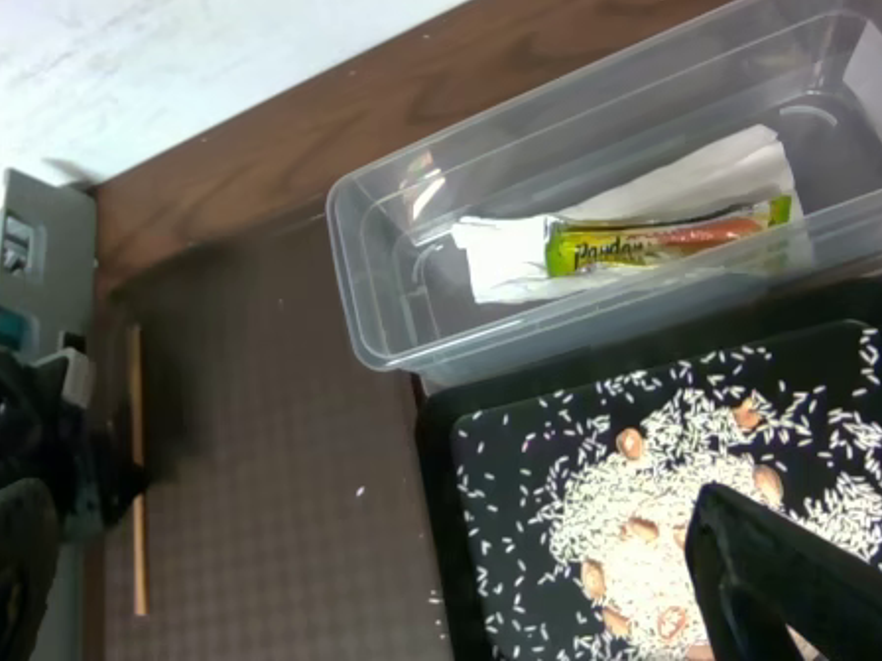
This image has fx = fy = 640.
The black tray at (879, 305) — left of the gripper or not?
No.

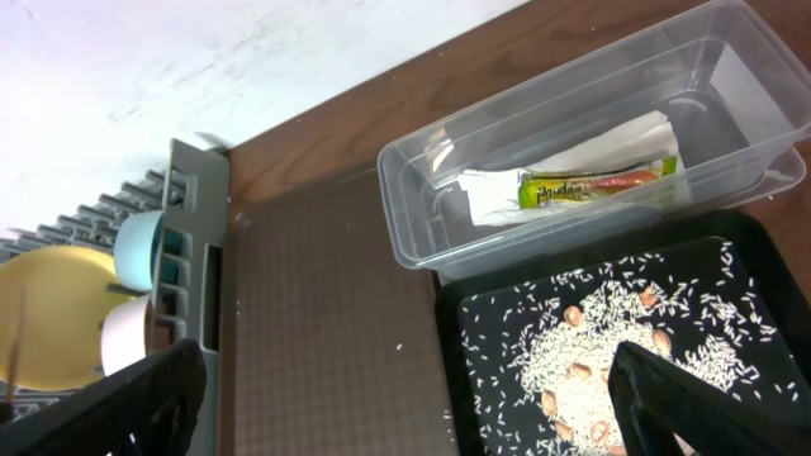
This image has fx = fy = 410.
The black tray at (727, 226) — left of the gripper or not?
No.

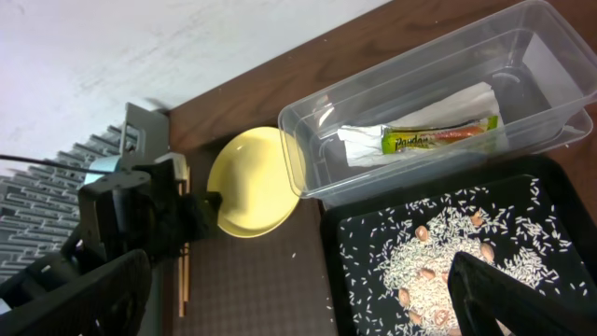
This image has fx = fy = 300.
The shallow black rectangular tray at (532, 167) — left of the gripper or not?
No.

